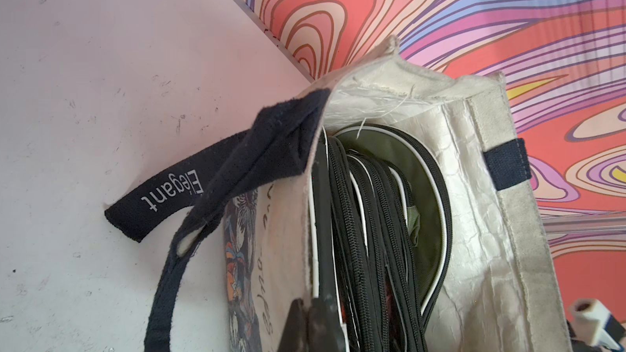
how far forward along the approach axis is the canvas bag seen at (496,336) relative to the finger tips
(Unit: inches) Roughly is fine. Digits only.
3

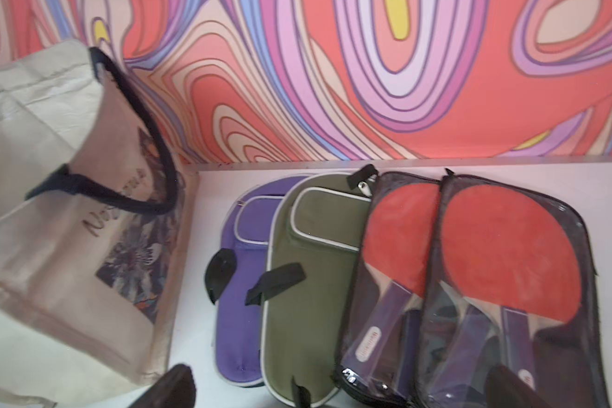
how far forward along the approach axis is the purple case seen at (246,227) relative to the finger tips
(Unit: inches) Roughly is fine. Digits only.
13

